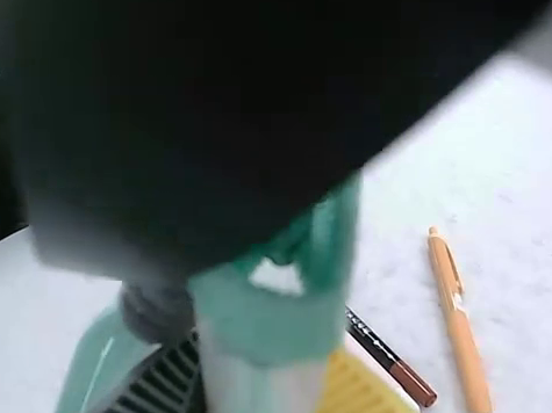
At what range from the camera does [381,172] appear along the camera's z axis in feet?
1.412

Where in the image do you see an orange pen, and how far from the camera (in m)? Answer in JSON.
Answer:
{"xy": [459, 330], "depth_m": 0.286}

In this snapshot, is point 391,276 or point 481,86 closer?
point 391,276

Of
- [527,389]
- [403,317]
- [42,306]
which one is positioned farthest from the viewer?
[42,306]

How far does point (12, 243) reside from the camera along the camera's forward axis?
45.5cm

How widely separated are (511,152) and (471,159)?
0.031 metres

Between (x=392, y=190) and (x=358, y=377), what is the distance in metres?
0.308

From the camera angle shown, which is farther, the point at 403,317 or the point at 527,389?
the point at 403,317

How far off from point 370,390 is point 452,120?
1.332 feet

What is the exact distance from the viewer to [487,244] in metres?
0.342

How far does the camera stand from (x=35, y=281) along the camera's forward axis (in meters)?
0.404

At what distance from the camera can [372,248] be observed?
0.359m

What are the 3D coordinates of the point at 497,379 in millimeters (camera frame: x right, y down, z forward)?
(111, 87, 263)

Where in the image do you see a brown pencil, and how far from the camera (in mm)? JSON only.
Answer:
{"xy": [392, 359], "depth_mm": 278}

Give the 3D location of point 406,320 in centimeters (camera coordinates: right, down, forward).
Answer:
(7.6, 6.7, 30.4)

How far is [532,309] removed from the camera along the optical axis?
11.56 inches

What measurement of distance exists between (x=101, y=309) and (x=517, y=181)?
12.29 inches

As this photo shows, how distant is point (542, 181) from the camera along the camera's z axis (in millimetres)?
382

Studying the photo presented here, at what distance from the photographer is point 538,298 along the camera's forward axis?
0.981 feet
